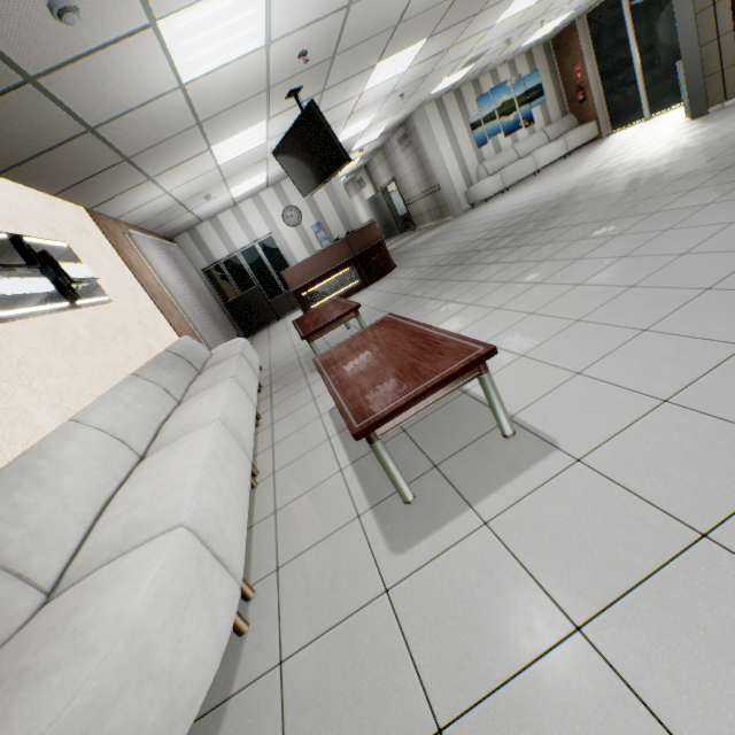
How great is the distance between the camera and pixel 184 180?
6348 mm

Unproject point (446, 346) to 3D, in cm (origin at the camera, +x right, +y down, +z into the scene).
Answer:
(43, -12, 201)

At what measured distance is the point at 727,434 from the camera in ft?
4.60

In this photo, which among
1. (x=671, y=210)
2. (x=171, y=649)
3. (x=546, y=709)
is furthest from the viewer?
(x=671, y=210)

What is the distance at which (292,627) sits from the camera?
5.21 feet

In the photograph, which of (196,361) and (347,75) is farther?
(347,75)

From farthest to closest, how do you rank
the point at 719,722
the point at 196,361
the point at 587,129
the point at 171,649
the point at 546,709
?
1. the point at 587,129
2. the point at 196,361
3. the point at 171,649
4. the point at 546,709
5. the point at 719,722

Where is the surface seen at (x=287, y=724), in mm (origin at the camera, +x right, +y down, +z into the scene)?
(-275, 1227, 1265)

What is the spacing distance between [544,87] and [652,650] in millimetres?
15308

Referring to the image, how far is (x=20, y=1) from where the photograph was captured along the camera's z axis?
2158mm

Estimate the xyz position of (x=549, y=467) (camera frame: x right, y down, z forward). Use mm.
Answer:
(825, 455, 1665)

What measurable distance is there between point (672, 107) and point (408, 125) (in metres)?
7.11

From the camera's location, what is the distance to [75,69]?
2840 mm

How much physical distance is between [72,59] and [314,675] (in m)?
4.23

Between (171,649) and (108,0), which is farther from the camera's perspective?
(108,0)

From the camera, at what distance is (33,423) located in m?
2.34

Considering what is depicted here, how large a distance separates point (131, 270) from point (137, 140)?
1.98 meters

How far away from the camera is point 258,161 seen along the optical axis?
753 cm

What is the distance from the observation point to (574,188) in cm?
684

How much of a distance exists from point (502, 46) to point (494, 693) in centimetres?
1233

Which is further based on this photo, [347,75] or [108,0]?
[347,75]

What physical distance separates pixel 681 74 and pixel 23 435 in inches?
449

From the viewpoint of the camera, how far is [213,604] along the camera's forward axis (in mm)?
1478
